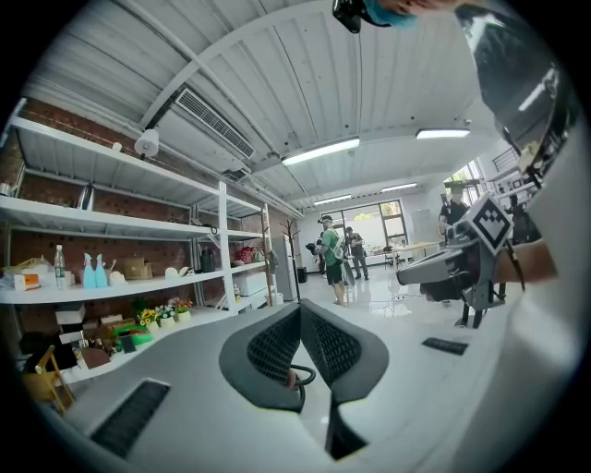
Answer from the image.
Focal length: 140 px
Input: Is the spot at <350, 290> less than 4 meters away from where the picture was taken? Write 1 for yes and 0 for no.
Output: 1
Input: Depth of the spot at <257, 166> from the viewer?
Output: Approx. 2.41 meters.
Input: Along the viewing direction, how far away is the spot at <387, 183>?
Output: Approx. 4.08 meters.
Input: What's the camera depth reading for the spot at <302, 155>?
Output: Approx. 1.88 meters.
